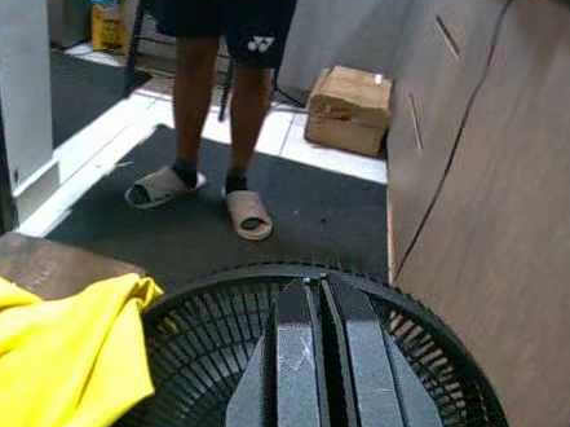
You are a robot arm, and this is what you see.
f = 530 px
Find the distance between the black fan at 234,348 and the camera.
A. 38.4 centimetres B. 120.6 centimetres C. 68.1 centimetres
A. 38.4 centimetres
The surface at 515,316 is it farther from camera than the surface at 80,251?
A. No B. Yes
A. No
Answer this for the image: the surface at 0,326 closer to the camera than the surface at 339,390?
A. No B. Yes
A. No
